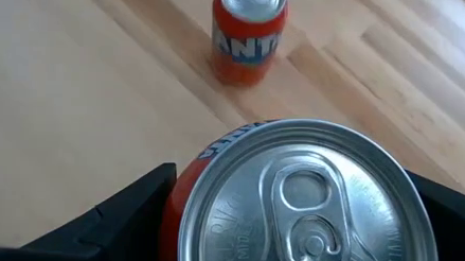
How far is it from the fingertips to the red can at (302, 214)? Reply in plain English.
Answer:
From the fingertips, the distance to the red can at (302, 214) comes to 4.2 cm.
